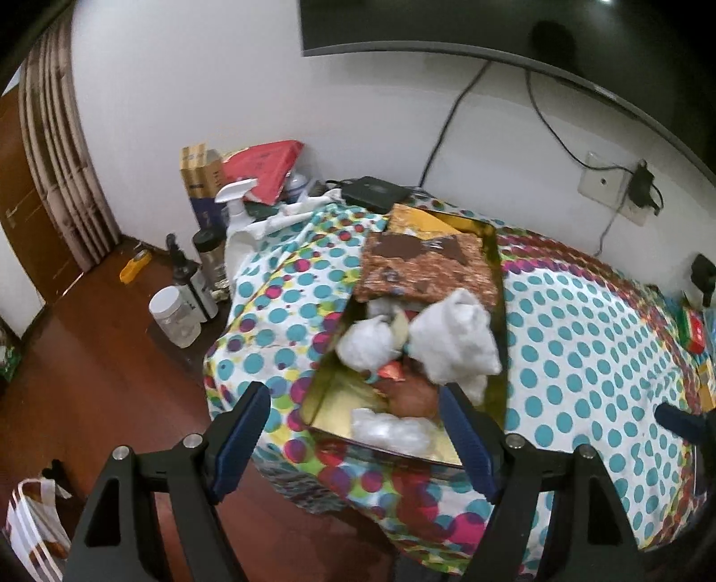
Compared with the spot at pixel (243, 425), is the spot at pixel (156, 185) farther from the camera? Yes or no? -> yes
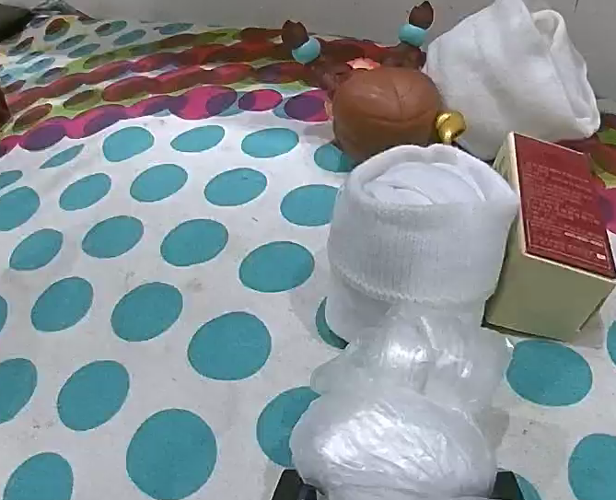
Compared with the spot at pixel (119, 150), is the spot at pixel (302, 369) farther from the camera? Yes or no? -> no
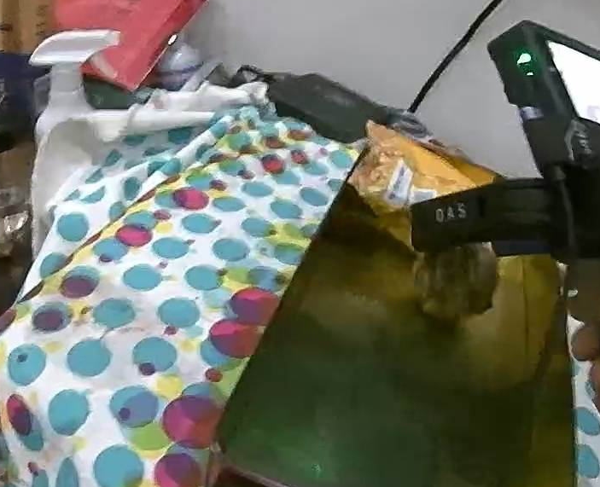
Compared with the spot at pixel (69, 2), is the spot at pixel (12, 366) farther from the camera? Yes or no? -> no
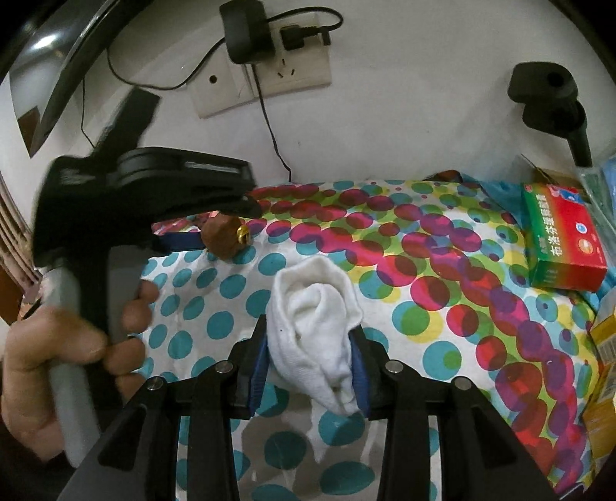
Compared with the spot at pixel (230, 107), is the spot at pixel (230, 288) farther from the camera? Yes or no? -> no
